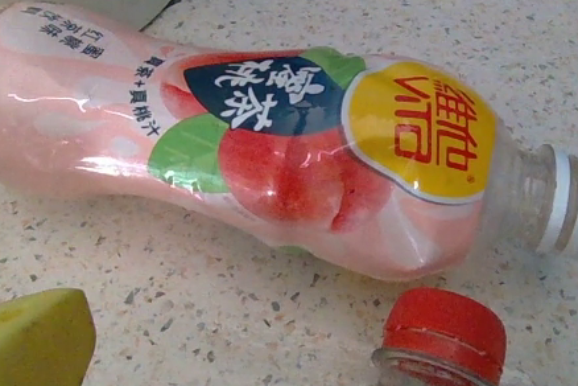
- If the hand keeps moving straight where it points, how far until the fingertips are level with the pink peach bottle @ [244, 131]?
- 5.2 centimeters
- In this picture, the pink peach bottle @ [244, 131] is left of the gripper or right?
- Left
